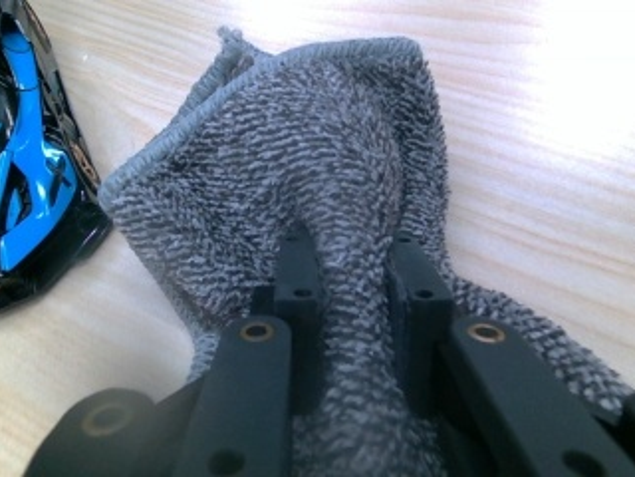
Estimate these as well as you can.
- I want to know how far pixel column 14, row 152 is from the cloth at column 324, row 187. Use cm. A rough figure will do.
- ~10 cm
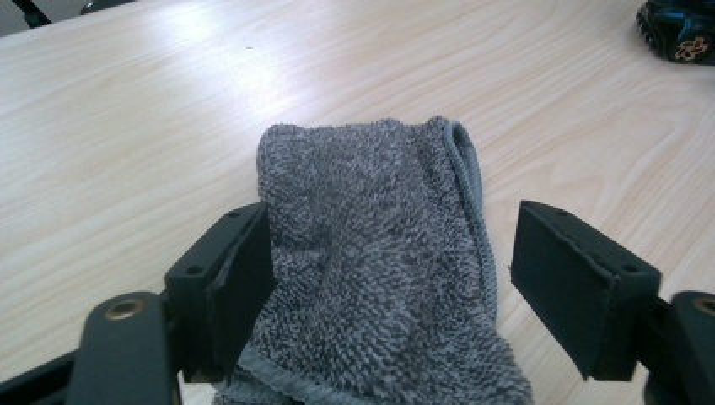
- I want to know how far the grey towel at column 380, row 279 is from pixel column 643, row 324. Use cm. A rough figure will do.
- ~6 cm
